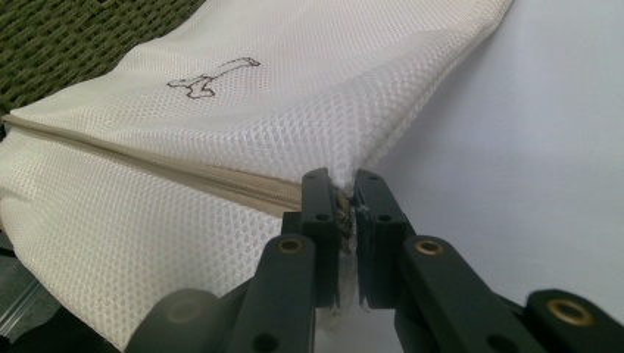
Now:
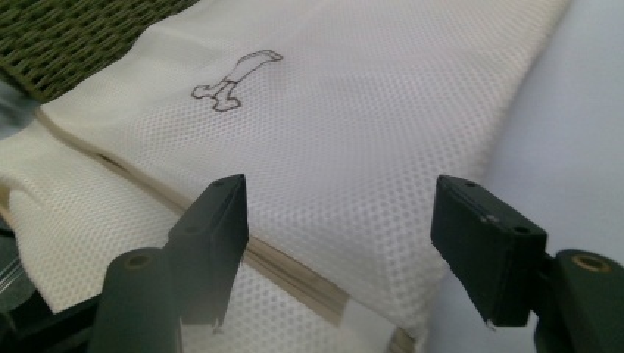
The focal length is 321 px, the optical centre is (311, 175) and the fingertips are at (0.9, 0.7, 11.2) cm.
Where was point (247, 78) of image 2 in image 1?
[224, 76]
